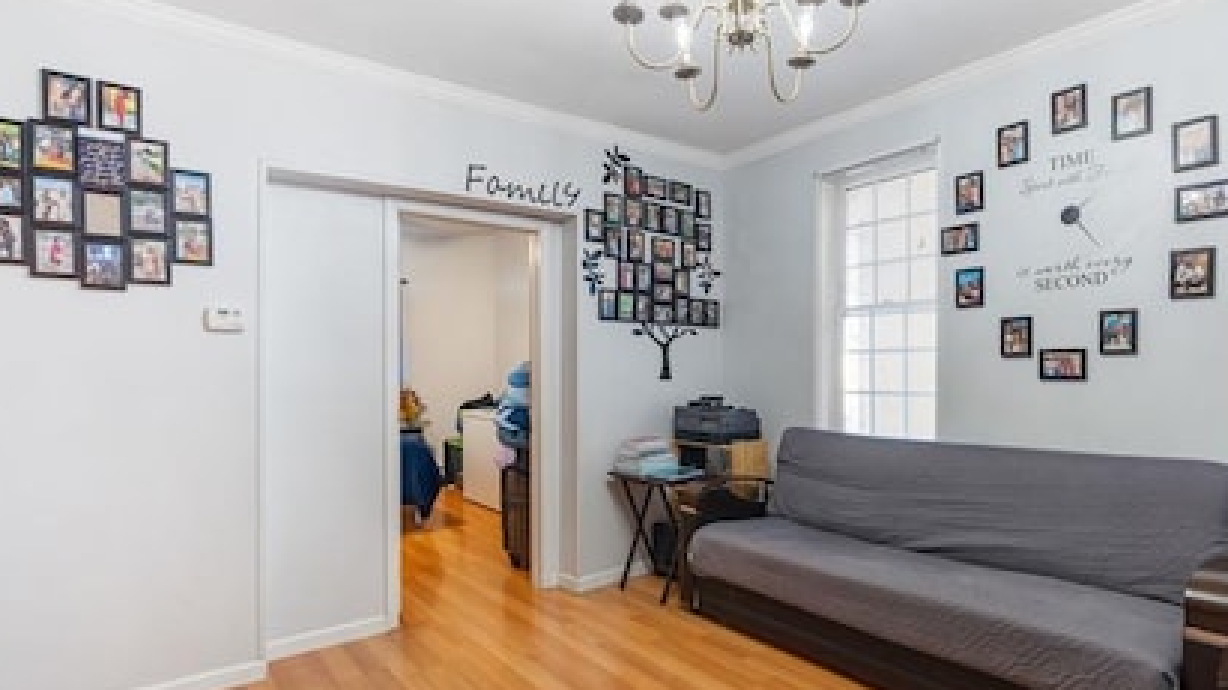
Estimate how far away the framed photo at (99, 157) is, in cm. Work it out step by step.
Edges: (101, 132), (101, 191)
Actual size ~ 21.0 cm
Size in the image = 191 - 132 = 59 px
Focal length ~ 710 px
Distance = focal length * actual size / size in the image = 710 * 21.0 / 59 = 252.7 cm
